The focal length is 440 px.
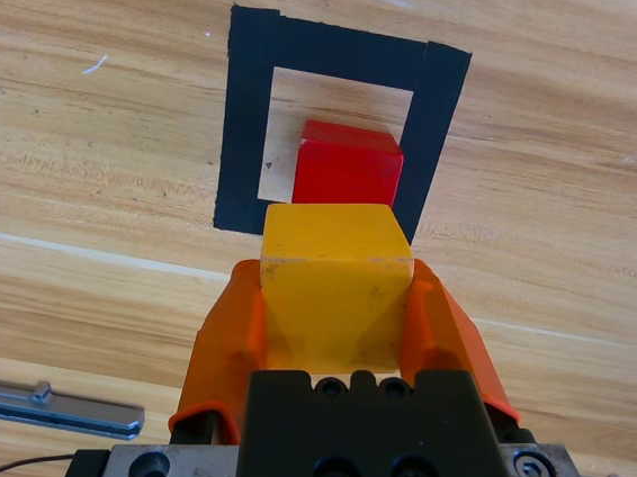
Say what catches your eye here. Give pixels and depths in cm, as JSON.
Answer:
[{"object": "red cube", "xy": [346, 172], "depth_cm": 17.1}, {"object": "yellow cube", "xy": [337, 280], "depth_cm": 12.3}]

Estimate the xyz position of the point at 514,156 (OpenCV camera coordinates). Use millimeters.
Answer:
(91, -38, 207)

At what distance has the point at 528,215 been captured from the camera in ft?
0.720

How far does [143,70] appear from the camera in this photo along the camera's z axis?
7.71 inches

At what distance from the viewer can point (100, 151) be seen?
0.697 feet

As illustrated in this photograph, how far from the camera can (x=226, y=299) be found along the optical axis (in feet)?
0.393

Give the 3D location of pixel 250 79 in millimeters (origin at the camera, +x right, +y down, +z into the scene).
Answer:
(-30, -70, 196)

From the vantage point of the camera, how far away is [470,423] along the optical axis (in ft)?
0.237

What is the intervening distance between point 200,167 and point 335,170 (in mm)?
78

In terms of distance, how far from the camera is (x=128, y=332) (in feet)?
0.853

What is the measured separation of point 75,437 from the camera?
0.302 m

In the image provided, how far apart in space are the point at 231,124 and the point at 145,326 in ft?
0.436

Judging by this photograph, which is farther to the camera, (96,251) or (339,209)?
(96,251)

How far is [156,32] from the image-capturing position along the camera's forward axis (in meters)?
0.189

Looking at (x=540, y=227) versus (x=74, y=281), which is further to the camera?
(x=74, y=281)

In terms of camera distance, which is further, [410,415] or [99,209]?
[99,209]

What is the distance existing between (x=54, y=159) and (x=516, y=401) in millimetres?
296

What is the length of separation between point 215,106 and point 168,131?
0.086 feet
